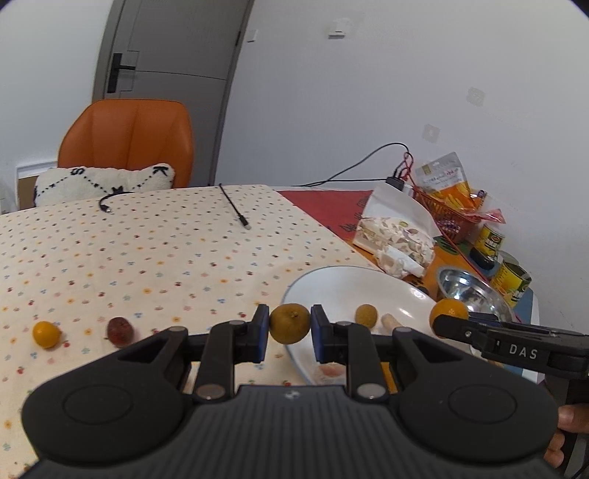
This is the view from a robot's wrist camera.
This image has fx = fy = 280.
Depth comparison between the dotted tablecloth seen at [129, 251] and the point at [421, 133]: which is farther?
The point at [421, 133] is more distant.
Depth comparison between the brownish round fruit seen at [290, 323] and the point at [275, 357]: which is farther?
The point at [275, 357] is more distant.
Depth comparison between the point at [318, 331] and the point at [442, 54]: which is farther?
The point at [442, 54] is more distant.
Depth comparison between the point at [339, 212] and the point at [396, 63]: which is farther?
The point at [396, 63] is more distant.
